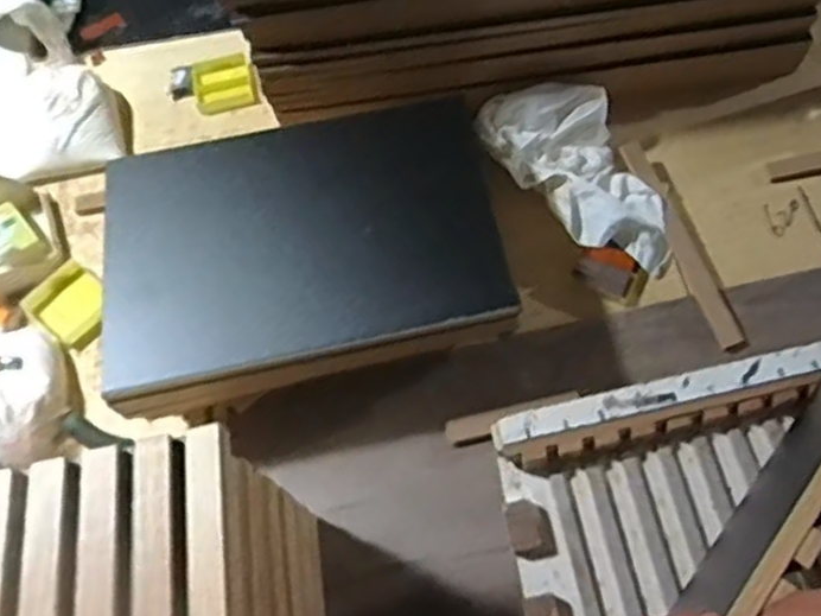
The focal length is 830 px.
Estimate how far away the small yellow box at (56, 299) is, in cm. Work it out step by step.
Endpoints: (40, 282), (96, 338)
Actual size ≈ 7.8 cm
Size in pixels = √((96 − 40)² + (338 − 282)²) = 79 px
Depth = focal length × actual size ÷ size in pixels = 830 × 7.8 ÷ 79 = 81.9 cm
